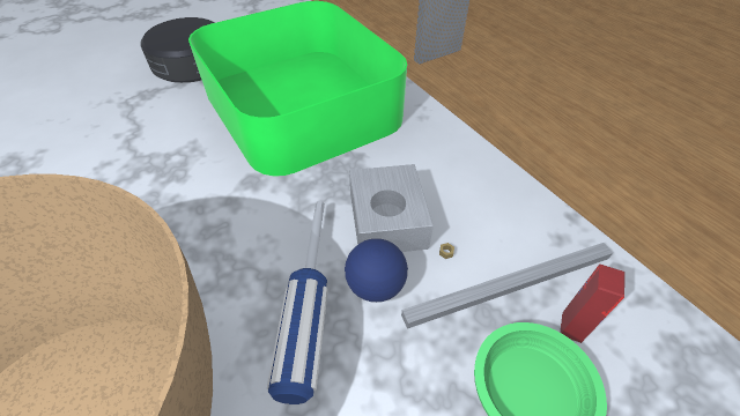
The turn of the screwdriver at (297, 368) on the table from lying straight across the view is 88 degrees.
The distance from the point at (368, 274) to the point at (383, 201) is 3 inches.
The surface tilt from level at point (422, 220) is 1 degree.
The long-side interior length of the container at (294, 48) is 7 inches.
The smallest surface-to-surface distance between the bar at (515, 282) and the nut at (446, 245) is 1 inch.
